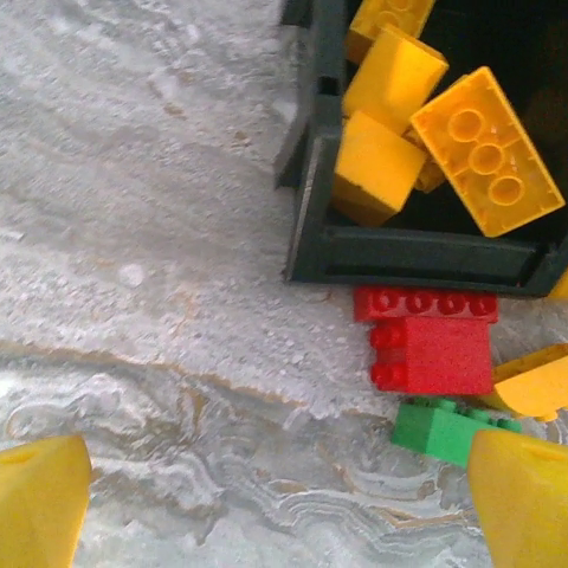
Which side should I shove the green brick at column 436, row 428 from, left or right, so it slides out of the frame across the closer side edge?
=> left
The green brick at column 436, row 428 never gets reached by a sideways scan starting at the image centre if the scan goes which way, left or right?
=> left
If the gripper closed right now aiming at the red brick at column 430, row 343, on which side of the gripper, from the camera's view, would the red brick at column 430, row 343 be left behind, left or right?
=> right
